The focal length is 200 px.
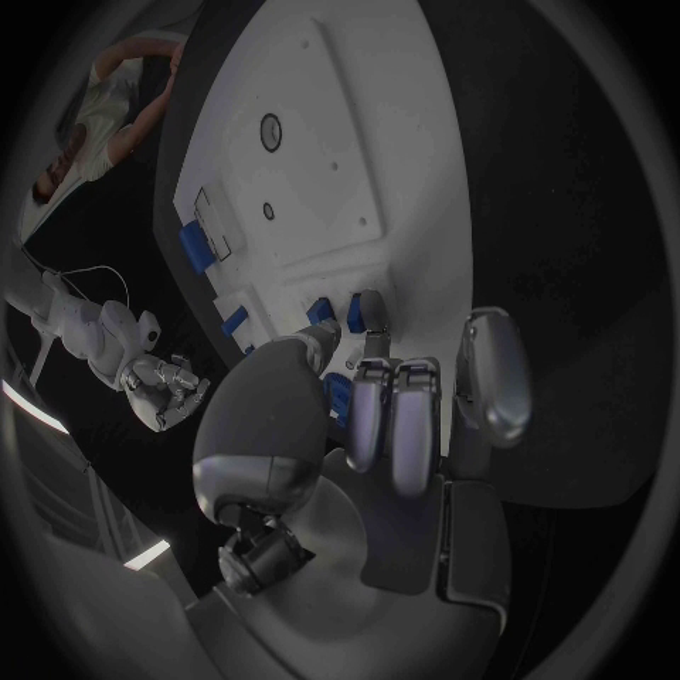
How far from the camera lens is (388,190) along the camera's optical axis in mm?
100

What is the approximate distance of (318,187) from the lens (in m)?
0.110

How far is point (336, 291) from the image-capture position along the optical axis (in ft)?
0.501

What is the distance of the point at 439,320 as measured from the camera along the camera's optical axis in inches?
5.12

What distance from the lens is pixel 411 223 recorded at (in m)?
0.104

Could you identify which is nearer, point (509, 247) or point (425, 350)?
point (509, 247)

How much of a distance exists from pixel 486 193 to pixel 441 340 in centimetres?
9.0

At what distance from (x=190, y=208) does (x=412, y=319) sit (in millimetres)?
346

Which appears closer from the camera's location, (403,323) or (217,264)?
(403,323)

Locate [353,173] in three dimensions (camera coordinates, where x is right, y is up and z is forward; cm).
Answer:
(0.5, 7.7, 9.5)

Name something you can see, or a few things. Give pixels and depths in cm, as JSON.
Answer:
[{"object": "small blue peg", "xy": [353, 305], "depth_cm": 14.1}]

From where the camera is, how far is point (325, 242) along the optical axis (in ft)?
0.436

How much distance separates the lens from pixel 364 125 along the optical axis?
0.083 meters

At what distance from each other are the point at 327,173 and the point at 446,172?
0.069 meters

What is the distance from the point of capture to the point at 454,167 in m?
0.075

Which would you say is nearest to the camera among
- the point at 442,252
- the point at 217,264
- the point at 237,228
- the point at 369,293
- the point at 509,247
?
the point at 509,247

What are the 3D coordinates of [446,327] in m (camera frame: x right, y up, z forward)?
(0.076, 0.008, 0.130)

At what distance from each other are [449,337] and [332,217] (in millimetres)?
109
